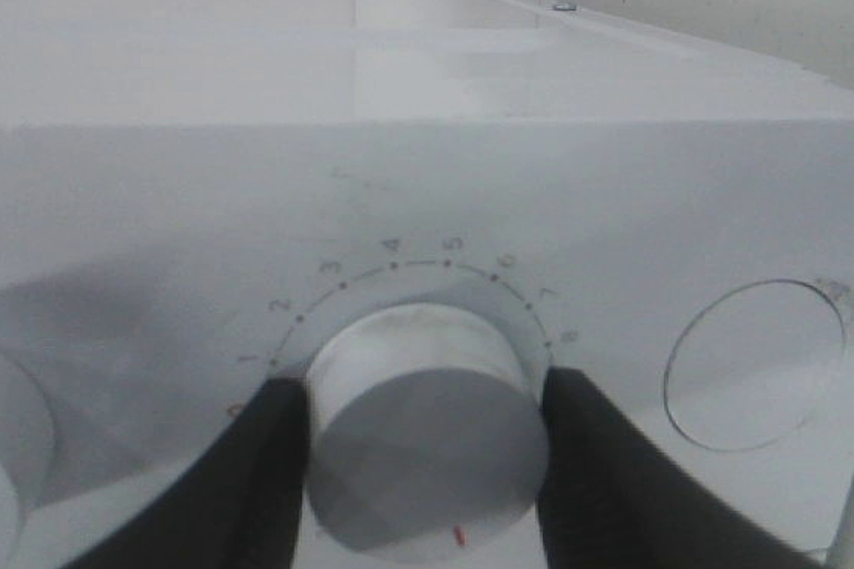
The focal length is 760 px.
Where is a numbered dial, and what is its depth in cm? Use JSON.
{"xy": [419, 471], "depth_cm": 10.8}
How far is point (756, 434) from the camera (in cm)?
13.8
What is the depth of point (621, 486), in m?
0.09
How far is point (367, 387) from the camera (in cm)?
10.3
